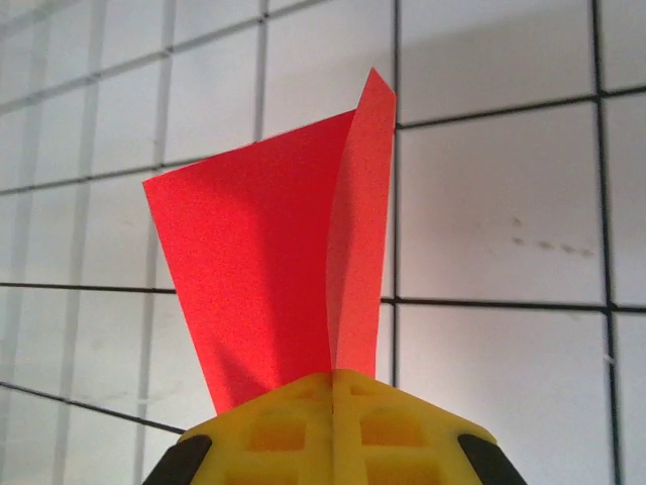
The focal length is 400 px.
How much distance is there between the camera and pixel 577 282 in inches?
7.26

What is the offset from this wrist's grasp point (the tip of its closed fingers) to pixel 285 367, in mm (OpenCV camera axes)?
(-14, 4, 34)

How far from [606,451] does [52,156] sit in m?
0.491

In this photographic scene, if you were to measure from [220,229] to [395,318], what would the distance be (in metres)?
0.128

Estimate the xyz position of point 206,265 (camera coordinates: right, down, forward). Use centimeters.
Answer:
(-3.8, 0.6, 13.0)

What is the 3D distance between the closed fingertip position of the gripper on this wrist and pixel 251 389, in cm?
4.3

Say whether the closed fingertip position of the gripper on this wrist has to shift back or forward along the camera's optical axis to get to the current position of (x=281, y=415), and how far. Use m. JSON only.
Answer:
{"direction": "back", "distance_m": 0.021}

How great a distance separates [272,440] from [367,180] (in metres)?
0.092

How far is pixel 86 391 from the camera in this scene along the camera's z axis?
33.8 centimetres

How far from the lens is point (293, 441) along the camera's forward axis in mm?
71

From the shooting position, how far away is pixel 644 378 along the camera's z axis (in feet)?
0.558

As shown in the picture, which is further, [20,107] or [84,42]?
[20,107]

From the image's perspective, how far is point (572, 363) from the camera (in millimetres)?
182

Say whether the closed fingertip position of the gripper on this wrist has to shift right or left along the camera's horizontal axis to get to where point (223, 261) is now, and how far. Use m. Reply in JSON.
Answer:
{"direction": "left", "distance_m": 0.034}

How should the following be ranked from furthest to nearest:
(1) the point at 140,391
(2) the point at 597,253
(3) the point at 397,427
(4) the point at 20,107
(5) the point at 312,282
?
(4) the point at 20,107 > (1) the point at 140,391 > (2) the point at 597,253 > (5) the point at 312,282 > (3) the point at 397,427

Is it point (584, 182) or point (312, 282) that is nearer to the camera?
point (312, 282)

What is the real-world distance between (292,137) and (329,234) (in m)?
0.033

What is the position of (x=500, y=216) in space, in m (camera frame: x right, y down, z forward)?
(0.091, -0.015, 0.203)

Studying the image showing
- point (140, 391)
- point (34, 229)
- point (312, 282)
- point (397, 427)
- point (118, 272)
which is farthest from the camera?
point (34, 229)

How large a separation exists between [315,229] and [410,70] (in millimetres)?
156

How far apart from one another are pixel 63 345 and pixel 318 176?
35.2 cm

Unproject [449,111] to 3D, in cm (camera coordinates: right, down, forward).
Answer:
(7.0, -7.5, 22.0)

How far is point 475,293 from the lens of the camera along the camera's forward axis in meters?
0.205

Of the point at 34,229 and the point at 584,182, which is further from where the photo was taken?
the point at 34,229

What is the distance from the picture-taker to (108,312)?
33.6 cm

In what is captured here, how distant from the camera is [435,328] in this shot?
0.212 meters

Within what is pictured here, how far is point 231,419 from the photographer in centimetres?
7.0
